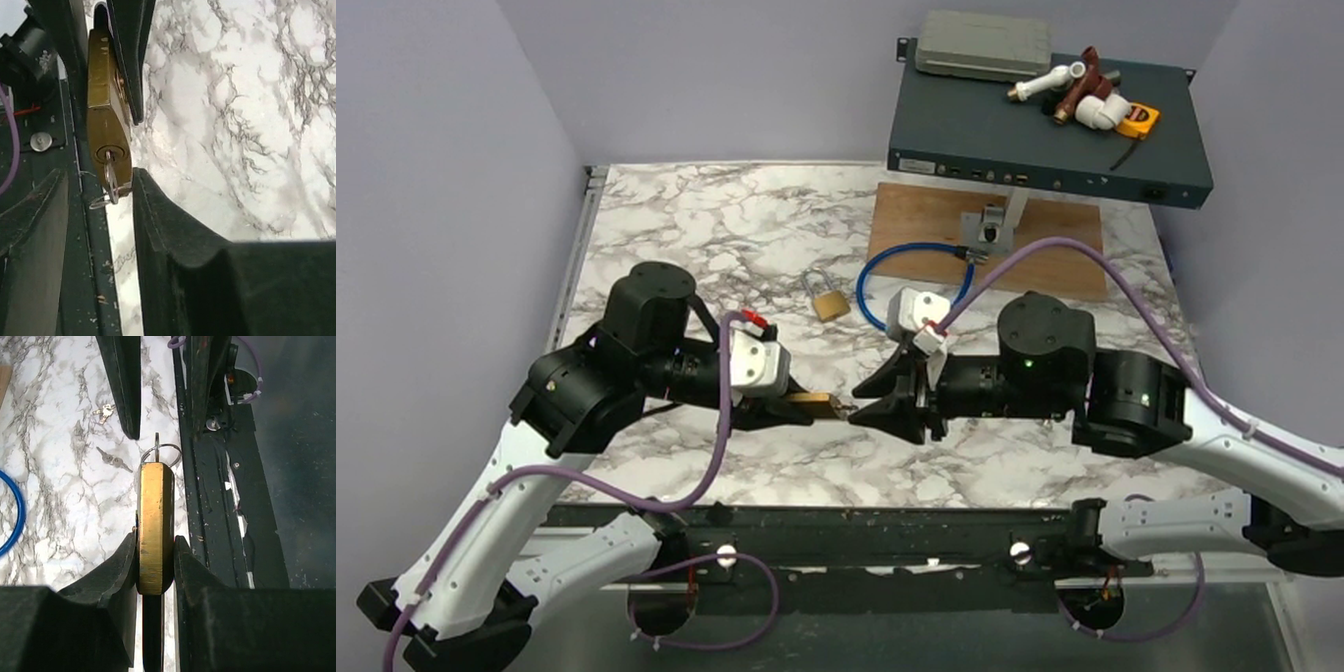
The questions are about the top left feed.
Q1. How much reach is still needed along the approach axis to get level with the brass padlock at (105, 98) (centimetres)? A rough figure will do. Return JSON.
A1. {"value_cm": 2}

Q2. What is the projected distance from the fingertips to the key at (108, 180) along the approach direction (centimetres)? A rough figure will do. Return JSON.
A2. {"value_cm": 1}

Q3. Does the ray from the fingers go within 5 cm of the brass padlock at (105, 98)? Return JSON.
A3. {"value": true}

